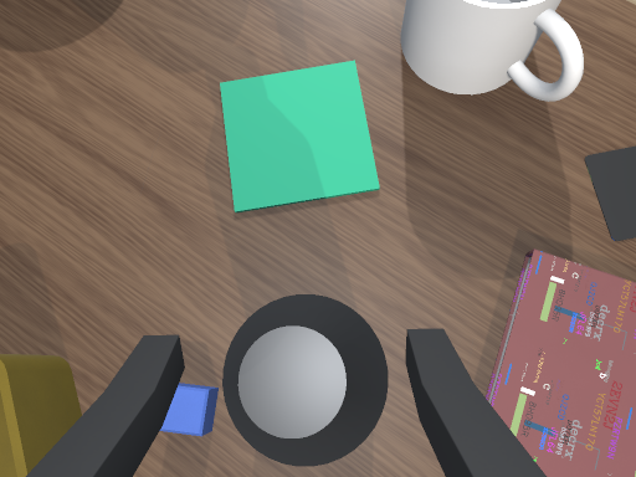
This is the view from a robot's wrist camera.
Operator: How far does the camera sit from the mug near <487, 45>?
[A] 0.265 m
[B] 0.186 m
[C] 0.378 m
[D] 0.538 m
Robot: A
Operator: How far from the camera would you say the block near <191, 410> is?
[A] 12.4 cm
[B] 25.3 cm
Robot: B
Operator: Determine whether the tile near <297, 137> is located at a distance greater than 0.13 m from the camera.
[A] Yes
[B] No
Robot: A
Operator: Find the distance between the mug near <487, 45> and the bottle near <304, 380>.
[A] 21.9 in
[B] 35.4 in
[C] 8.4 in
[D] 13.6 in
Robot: C
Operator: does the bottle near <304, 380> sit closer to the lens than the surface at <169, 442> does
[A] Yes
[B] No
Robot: A
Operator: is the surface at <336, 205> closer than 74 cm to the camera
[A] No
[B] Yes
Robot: B
